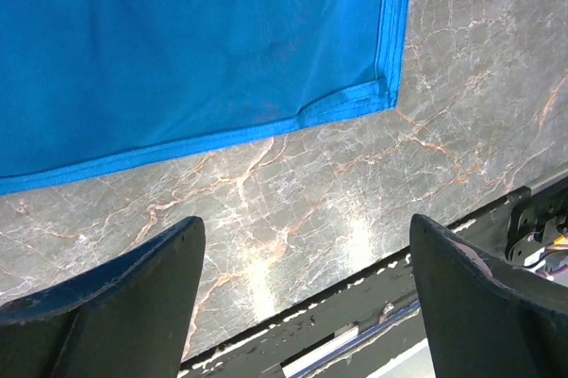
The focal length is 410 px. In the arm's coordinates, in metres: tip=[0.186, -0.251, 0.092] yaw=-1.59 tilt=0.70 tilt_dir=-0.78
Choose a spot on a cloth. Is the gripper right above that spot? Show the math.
Cloth: at (102, 60)
Spot straight below the gripper: (225, 157)
Gap right in the image ~ -0.051 m
Gap up in the image ~ 0.054 m
Image right, in the arm's axes = (cos(yaw), sin(yaw)) = (cos(-1.59), sin(-1.59)) = (-0.019, -1.000)
Image up, in the arm's axes = (-sin(yaw), cos(yaw)) = (1.000, -0.019)
Move = gap right * image right + gap up * image up = -0.051 * (-0.019, -1.000) + 0.054 * (1.000, -0.019) = (0.055, 0.050) m
Target = tip + move = (0.186, -0.251) + (0.055, 0.050) = (0.241, -0.201) m
Distance to move = sqrt(0.055**2 + 0.050**2) = 0.074 m
Lined up (within 0.02 m)? 0.074 >= 0.02, so no
